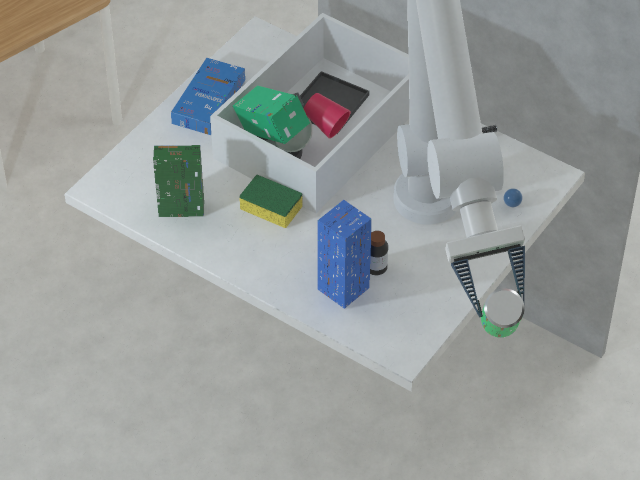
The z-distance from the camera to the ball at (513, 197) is 360 cm.
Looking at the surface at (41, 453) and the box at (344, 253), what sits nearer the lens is the box at (344, 253).
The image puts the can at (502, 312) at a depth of 300 cm.
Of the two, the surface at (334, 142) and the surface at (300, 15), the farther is the surface at (300, 15).
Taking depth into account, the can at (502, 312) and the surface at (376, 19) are 135 cm apart.
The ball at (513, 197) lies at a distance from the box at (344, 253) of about 44 cm.
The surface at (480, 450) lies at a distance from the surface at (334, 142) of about 97 cm.
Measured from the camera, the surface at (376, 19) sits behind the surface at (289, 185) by 57 cm.
